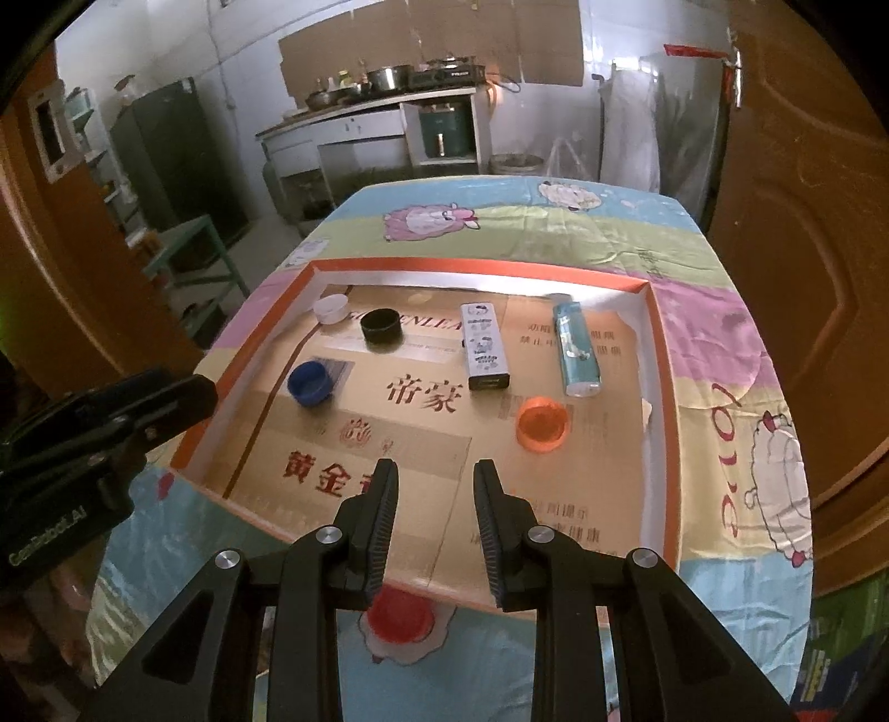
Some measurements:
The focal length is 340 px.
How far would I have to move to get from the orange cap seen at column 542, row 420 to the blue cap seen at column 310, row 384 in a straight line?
149 mm
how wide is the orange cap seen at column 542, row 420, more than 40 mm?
no
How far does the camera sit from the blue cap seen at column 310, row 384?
220 mm
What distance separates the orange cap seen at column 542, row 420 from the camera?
180 mm
